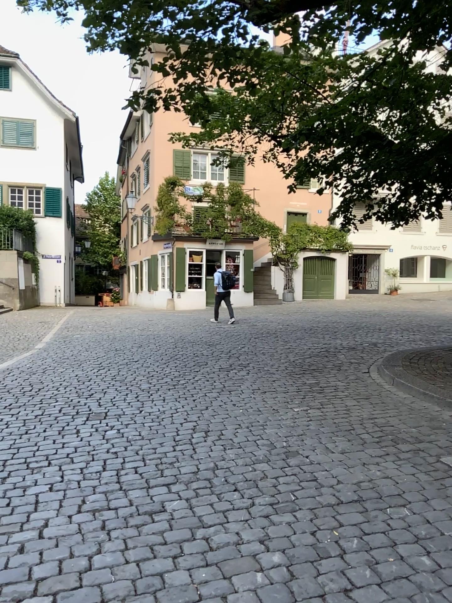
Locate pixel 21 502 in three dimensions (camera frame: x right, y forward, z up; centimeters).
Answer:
(-128, 312, -126)

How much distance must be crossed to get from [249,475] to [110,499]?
3.10 feet

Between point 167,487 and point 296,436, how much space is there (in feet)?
4.51

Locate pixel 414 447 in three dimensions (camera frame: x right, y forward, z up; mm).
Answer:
(1482, 3953, -1168)

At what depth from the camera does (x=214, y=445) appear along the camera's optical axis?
13.4 ft

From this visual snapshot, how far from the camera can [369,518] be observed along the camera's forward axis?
2865 mm

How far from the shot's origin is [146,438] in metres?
4.25

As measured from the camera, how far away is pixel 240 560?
2.46 m

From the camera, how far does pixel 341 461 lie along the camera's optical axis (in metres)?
3.69

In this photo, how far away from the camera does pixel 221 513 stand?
9.62 feet

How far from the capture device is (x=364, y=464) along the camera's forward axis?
12.0 ft

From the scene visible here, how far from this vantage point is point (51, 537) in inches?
106

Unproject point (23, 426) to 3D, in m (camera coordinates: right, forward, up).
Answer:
(-1.84, 4.53, -1.15)

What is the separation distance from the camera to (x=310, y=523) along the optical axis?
2.81 metres
